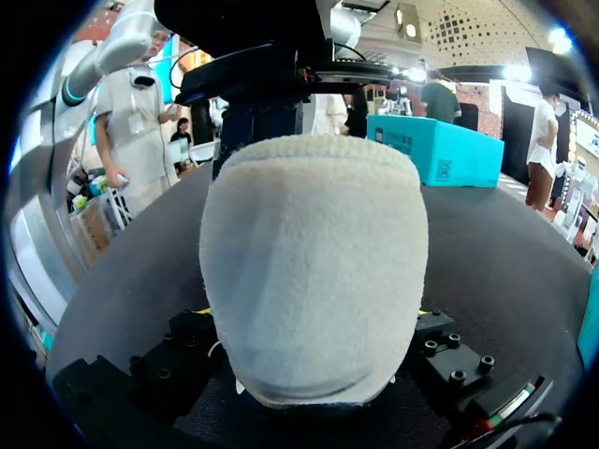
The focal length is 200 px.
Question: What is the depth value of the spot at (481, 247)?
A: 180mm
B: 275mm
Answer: A

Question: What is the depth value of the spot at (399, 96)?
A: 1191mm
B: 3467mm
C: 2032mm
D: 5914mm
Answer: B

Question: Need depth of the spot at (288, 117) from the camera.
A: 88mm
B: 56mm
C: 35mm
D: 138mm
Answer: A

